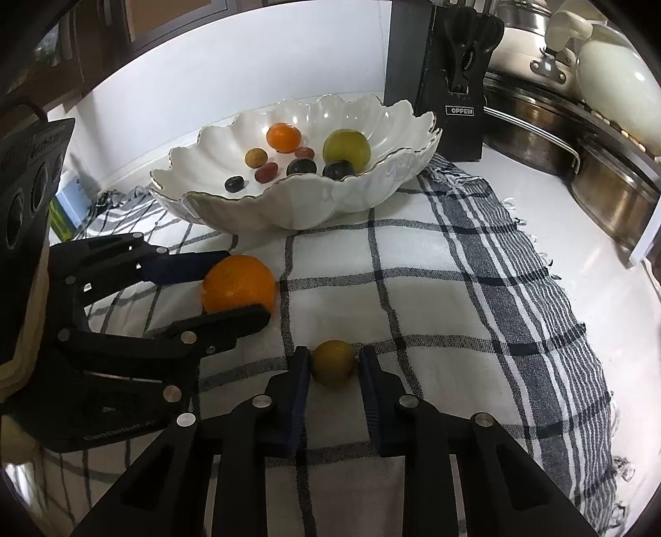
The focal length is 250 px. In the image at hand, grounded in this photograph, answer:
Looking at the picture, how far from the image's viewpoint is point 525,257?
0.158 m

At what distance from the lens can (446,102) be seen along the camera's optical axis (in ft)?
0.705

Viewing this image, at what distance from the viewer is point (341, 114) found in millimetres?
291

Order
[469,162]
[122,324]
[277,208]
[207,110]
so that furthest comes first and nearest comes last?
[207,110]
[469,162]
[122,324]
[277,208]

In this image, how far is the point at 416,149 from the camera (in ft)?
0.645

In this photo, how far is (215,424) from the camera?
70mm

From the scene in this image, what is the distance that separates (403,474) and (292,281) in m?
0.134

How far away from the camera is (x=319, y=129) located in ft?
0.998

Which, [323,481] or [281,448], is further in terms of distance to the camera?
[323,481]

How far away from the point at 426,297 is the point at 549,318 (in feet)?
0.302

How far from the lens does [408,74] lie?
219 mm

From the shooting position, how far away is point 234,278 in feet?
0.434

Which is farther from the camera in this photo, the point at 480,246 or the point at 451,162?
the point at 451,162

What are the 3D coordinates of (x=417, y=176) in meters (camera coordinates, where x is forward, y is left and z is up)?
(0.243, -0.088, 0.114)

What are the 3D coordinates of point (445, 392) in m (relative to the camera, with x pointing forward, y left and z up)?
(0.113, -0.057, -0.055)

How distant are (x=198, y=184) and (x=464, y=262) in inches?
10.85

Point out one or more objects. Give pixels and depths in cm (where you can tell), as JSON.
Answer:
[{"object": "large orange", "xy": [238, 284], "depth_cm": 13.1}, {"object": "white scalloped bowl", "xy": [388, 181], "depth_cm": 15.1}, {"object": "black knife block", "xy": [450, 78]}, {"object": "small yellow-brown fruit", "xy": [332, 362], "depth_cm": 11.5}]
